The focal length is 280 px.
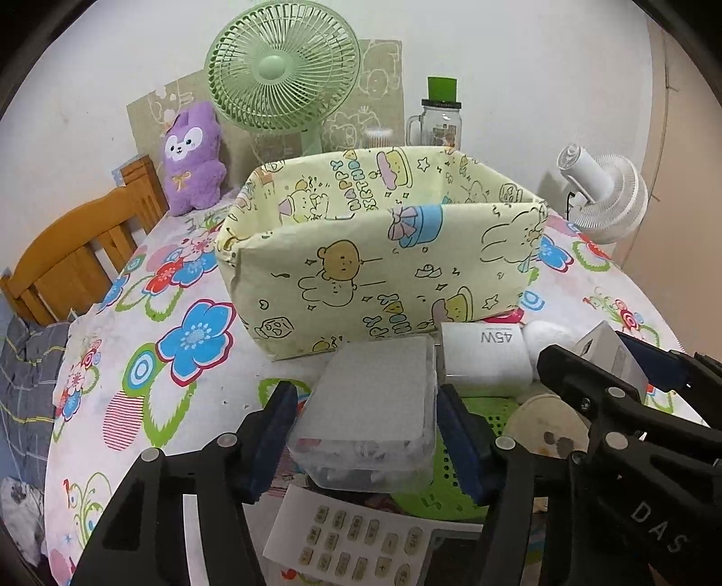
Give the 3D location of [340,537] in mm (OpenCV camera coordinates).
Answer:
(-11, 102, 96)

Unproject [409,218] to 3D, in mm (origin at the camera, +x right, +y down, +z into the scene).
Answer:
(22, -46, 125)

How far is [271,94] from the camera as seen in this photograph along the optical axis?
0.26 m

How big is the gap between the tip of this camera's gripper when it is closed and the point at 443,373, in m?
0.05

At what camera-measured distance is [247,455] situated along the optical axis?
0.07 meters

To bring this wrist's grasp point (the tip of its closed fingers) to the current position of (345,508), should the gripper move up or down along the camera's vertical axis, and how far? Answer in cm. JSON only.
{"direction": "down", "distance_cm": 5.6}

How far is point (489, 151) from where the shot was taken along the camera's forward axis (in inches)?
22.38

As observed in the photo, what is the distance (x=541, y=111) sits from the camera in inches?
18.92

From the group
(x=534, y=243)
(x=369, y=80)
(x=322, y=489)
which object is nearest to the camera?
(x=322, y=489)

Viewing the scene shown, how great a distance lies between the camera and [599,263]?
0.830ft

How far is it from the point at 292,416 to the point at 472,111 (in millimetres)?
708

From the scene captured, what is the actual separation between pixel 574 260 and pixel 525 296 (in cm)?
12.2

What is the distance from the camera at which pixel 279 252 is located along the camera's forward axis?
0.394 feet

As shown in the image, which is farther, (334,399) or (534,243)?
(534,243)

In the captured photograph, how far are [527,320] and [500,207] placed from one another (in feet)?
0.37

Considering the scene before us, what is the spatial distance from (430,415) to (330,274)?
8.2 cm

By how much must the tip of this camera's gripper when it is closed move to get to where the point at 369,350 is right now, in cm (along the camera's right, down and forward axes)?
(0.3, -1.5, 2.3)

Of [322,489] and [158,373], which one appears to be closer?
[322,489]

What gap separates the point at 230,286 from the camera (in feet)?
0.43

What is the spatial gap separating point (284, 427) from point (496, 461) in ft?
0.25

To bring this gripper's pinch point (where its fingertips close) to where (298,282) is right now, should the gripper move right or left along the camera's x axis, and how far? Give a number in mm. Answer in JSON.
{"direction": "left", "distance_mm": 33}

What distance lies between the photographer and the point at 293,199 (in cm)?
24.7

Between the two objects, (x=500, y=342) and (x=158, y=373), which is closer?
(x=500, y=342)

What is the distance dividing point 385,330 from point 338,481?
0.341 feet

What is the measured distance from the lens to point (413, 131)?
0.45 metres

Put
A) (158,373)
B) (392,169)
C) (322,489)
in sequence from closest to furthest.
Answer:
(322,489)
(158,373)
(392,169)

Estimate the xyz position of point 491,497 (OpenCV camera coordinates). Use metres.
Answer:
(0.035, 0.050, 0.058)
